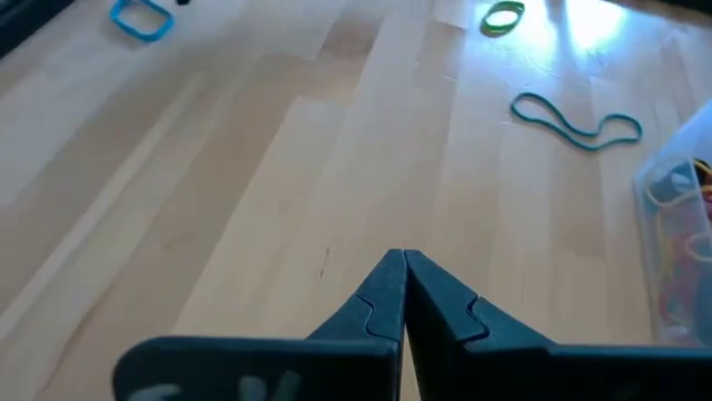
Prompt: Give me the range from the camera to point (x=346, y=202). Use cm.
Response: 27.3

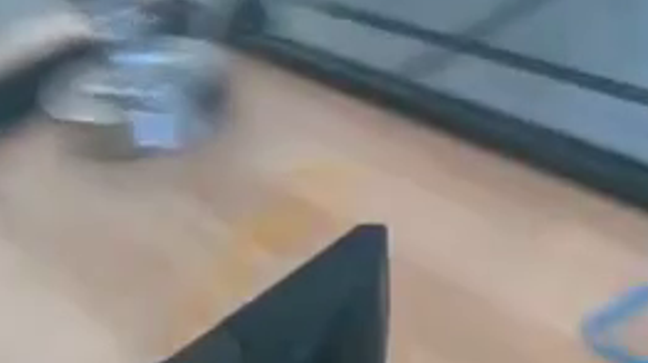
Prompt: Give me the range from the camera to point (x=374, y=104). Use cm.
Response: 61.9

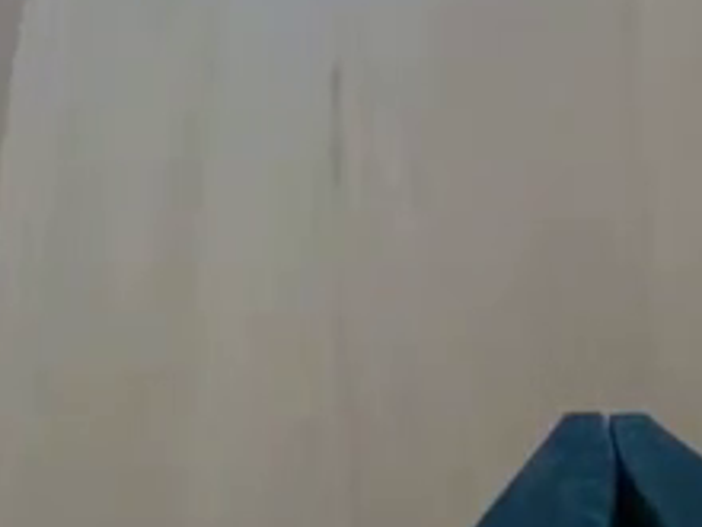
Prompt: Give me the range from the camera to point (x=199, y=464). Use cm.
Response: 20.7

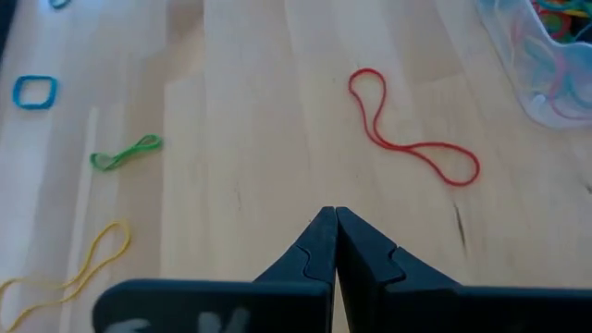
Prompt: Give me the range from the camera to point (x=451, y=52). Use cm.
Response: 26.0

